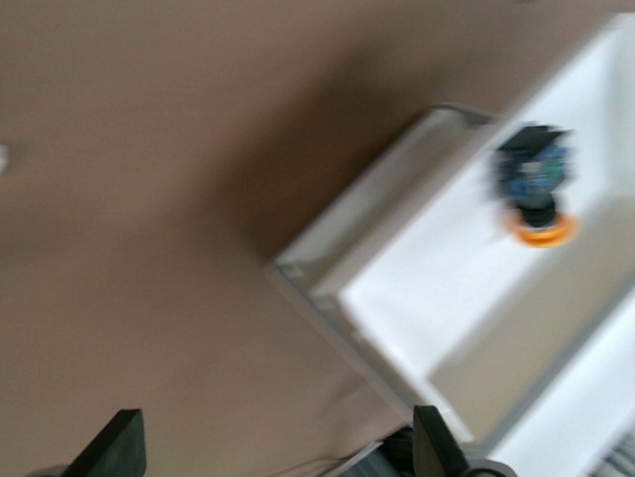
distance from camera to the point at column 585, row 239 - 406 mm
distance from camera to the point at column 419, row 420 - 138 mm
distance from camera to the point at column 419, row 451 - 140 mm
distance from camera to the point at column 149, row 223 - 394 mm
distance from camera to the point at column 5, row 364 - 372 mm
